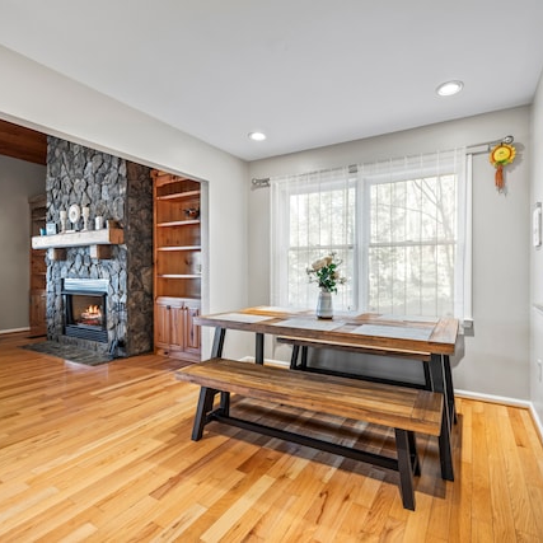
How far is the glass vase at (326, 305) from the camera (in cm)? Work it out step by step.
Edges: (324, 288), (324, 319)
Actual size ≈ 23.2 cm
Apparent size = 319 - 288 = 31 px
Focal length ≈ 310 px
Distance = focal length × actual size / apparent size = 310 × 23.2 / 31 = 232.0 cm
